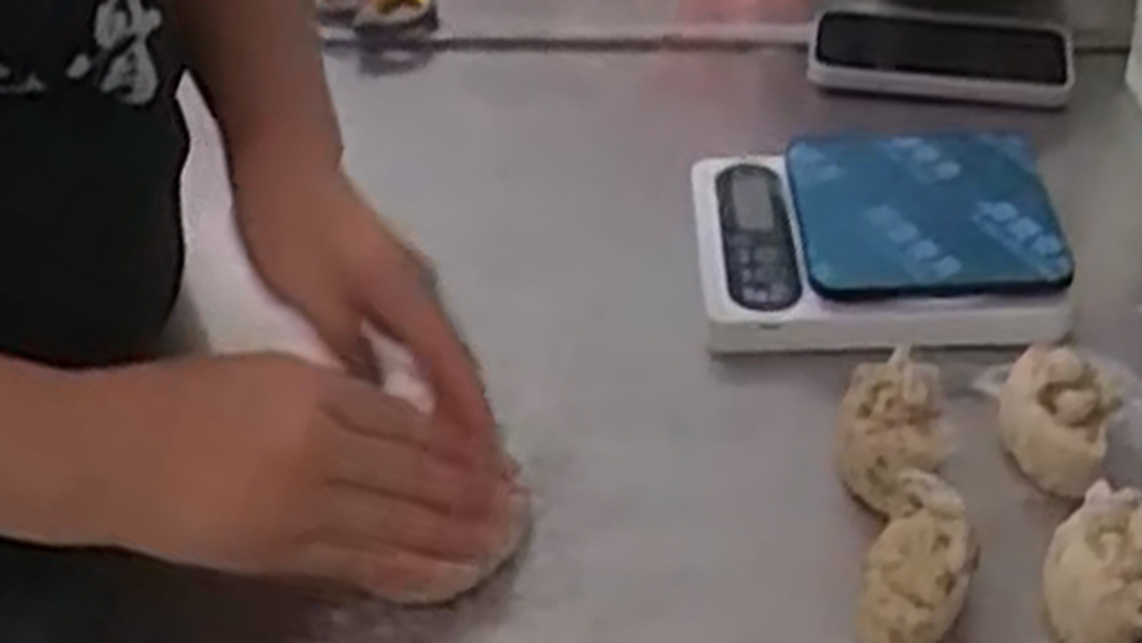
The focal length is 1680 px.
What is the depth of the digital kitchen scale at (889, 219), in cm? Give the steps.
Edge pixels: (696, 258), (1069, 245)
Physical span ≈ 18.3 cm
Apparent span = √((1069 − 696)² + (258 − 245)²) = 373 px
Distance from the camera = focal length × physical span / apparent span = 1680 × 18.3 / 373 = 82.4 cm
